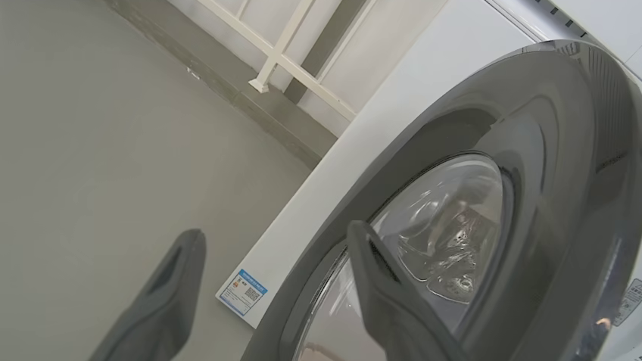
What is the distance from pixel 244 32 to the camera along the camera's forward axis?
1169mm

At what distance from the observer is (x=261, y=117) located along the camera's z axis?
1.207m

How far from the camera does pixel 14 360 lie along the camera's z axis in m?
0.431

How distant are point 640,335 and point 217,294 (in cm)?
64.6

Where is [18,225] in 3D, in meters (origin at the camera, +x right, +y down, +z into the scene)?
(-0.478, 0.073, 0.533)

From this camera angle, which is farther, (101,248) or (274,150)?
(274,150)

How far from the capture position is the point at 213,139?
1003mm

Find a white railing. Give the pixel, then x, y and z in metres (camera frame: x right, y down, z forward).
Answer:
(277, 56), at (-0.146, -0.411, 1.197)

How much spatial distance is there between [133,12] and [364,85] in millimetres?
804

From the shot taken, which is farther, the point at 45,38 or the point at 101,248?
the point at 45,38

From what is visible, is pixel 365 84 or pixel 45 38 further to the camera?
pixel 365 84

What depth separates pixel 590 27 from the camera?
0.398 meters

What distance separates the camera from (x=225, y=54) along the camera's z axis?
1273 millimetres

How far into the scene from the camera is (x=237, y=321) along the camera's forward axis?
2.268 ft

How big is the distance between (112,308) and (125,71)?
2.227ft

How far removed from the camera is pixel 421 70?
0.452 m

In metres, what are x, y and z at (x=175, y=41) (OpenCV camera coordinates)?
(-0.472, -0.452, 1.136)

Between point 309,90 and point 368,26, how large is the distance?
291 millimetres
